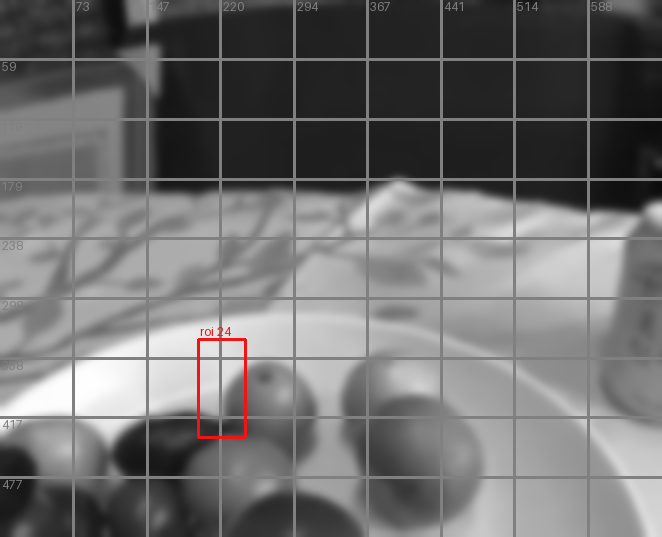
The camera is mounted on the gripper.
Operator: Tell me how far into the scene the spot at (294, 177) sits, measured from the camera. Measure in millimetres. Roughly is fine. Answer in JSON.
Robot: {"value_mm": 1120}
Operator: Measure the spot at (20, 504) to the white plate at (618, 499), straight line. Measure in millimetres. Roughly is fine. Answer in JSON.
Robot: {"value_mm": 180}
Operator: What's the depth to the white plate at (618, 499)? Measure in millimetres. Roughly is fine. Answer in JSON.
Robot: {"value_mm": 183}
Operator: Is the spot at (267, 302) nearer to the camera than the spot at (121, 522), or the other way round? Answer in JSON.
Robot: {"value": "spot at (121, 522)"}
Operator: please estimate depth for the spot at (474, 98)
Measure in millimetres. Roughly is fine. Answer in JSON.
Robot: {"value_mm": 999}
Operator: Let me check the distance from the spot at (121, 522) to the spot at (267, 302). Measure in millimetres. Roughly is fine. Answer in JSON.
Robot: {"value_mm": 193}
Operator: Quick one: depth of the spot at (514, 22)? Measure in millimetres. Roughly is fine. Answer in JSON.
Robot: {"value_mm": 939}
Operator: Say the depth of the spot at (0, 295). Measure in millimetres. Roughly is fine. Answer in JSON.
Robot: {"value_mm": 409}
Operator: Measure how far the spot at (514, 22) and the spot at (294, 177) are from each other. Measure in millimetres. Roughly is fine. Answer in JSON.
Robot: {"value_mm": 465}
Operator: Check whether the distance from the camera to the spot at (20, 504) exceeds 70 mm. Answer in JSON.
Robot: {"value": true}
